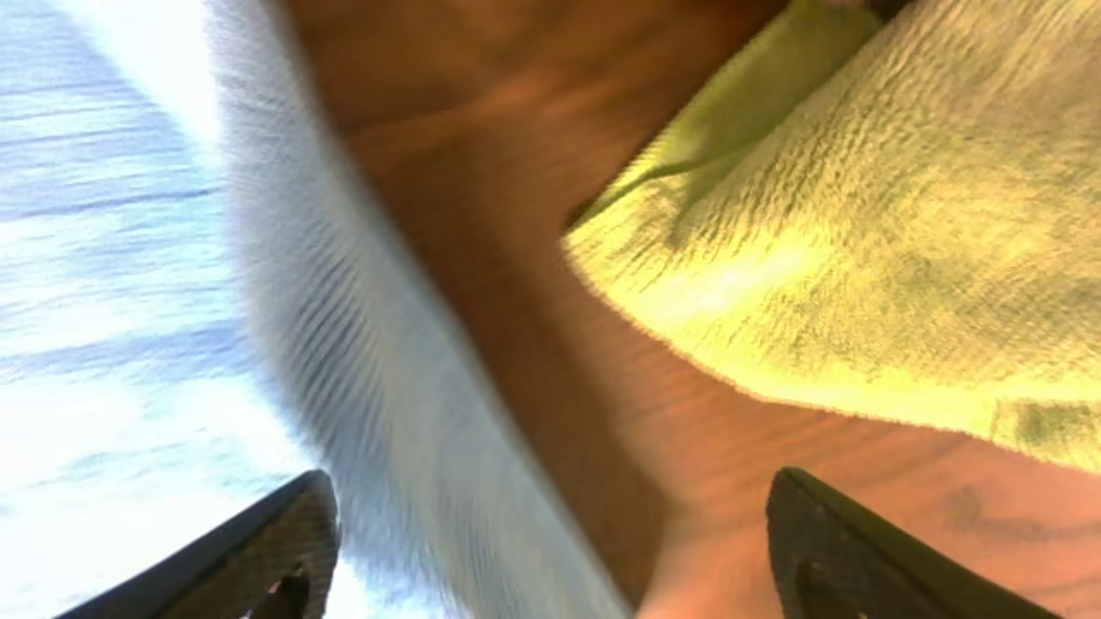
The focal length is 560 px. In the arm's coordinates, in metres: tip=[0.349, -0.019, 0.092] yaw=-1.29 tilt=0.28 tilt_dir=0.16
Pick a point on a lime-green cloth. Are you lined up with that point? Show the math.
Lime-green cloth: pixel (843, 238)
Spot straight below the gripper: (536, 361)
Gap right in the picture ≈ 0.086 m
Gap up in the picture ≈ 0.046 m
Picture right, in the arm's axes = (cos(yaw), sin(yaw)) = (cos(-1.29), sin(-1.29)) = (0.277, -0.961)
Picture up, in the arm's axes = (-sin(yaw), cos(yaw)) = (0.961, 0.277)
Move = gap right × picture right + gap up × picture up = 0.086 × (0.277, -0.961) + 0.046 × (0.961, 0.277) = (0.068, -0.070) m
New position = tip + move = (0.349, -0.019) + (0.068, -0.070) = (0.417, -0.089) m
Length of the move = √(0.068² + (-0.070)²) = 0.098 m
Lined up (within 0.02 m)? 0.098 ≥ 0.02, so no
